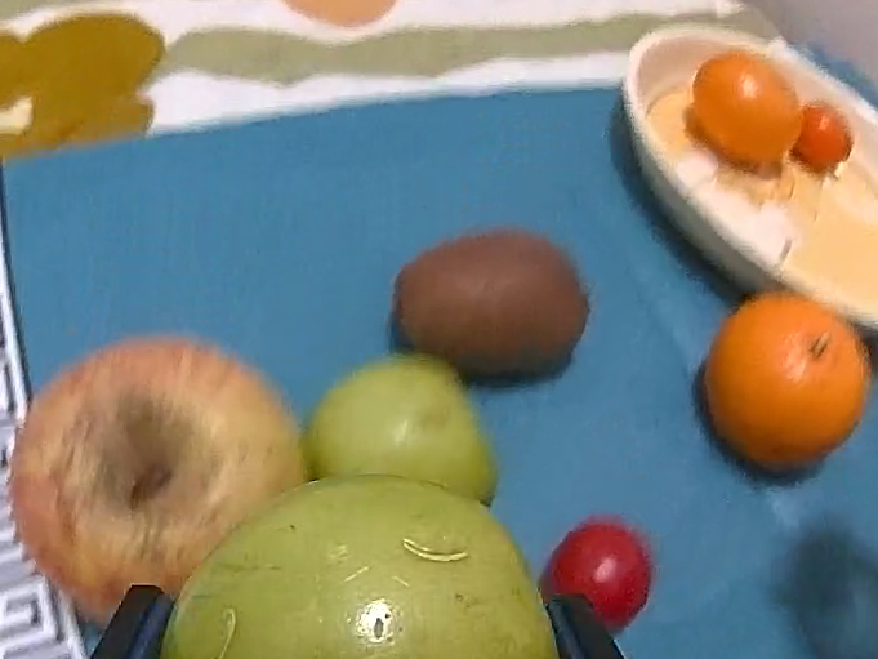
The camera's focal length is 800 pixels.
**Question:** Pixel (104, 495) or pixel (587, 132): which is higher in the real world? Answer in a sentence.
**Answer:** Pixel (104, 495) is higher.

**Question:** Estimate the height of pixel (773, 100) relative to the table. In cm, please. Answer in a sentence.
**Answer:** It's 4.8 centimetres up.

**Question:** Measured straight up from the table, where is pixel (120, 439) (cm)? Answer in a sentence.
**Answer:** It's 6.0 centimetres up.

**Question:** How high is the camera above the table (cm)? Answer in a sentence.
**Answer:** It's 21.4 centimetres up.

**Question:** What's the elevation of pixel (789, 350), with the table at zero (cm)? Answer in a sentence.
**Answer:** Its height is 4.7 centimetres.

